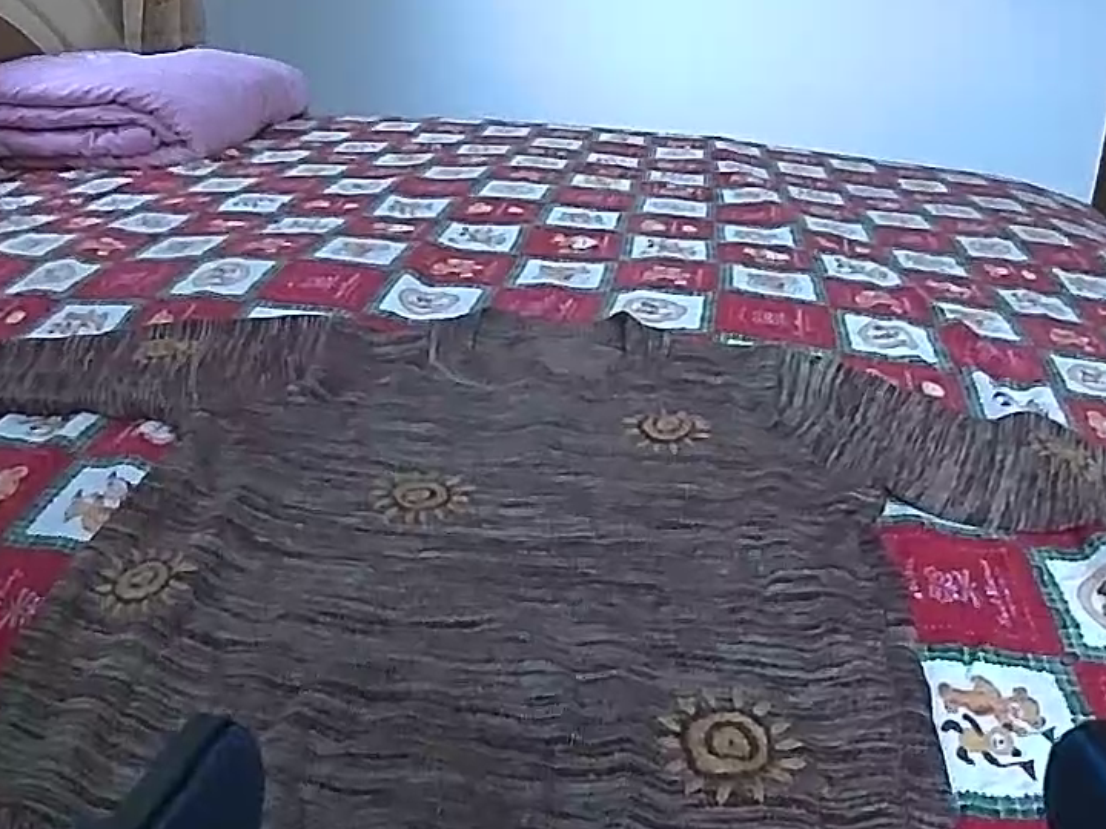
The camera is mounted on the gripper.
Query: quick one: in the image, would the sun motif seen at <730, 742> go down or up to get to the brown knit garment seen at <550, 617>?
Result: up
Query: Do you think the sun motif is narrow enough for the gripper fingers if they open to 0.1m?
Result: yes
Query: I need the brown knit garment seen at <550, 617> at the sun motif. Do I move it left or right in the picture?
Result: right
